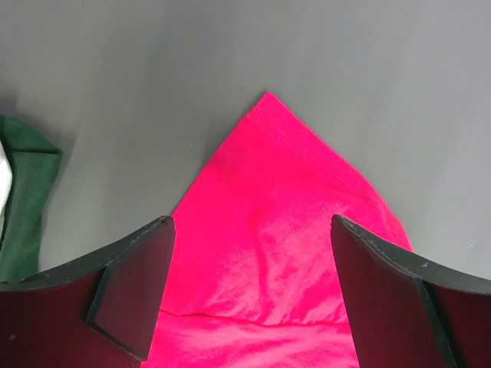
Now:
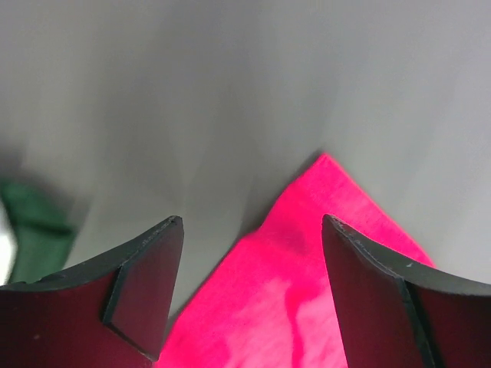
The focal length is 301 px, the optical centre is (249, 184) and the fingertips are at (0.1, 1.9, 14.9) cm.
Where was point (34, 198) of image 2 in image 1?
[24, 131]
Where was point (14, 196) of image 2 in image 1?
[8, 130]
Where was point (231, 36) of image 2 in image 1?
out of view
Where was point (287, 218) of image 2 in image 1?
[243, 146]
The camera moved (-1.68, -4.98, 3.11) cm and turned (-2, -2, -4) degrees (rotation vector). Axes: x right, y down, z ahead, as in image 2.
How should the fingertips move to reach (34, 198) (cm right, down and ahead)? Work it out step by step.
Same point in image 1: (24, 131)
Lens distortion: small
With the camera's turn undone = (24, 131) rotated by (2, 2, 4) degrees = (43, 107)
Disparity in y = 107 − 198 = -91 px
Pixels from centre = 107 − 184 = -77 px
Depth = (focal length × move down − pixels from centre × move ahead) ÷ disparity = (301 × (-4.98) − (-77) × 3.11) ÷ (-91) = (-1498.98 − (-239.47)) ÷ (-91) = -1259.51 ÷ (-91) = 13.8 cm
Right of the camera = (x − centre x) × depth ÷ focal length = (34 − 249) × 13.8 ÷ 301 = -9.9 cm
Down from the camera = (y − centre y) × depth ÷ focal length = (198 − 184) × 13.8 ÷ 301 = 0.6 cm
Offset = (right, down, depth) − fingertips = (-9.9, 0.6, 13.8) − (0.1, 1.9, 14.9) = (-10.0, -1.3, -1.1) cm
Would the fingertips close on that exact spot? no
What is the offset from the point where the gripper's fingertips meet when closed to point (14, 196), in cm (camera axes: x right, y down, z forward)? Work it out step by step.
Same point in image 1: (8, 130)
Lens distortion: small
With the camera's turn undone = (8, 130) rotated by (2, 2, 4) degrees = (28, 105)
Disparity in y = 105 − 196 = -91 px
Pixels from centre = 105 − 184 = -79 px
Depth = (focal length × move down − pixels from centre × move ahead) ÷ disparity = (301 × (-4.98) − (-79) × 3.11) ÷ (-91) = (-1498.98 − (-245.69)) ÷ (-91) = -1253.29 ÷ (-91) = 13.8 cm
Right of the camera ≈ -11.0 cm
Down from the camera ≈ 0.6 cm
Offset = (right, down, depth) − fingertips = (-11.0, 0.6, 13.8) − (0.1, 1.9, 14.9) = (-11.1, -1.3, -1.1) cm
Would the fingertips close on that exact spot? no
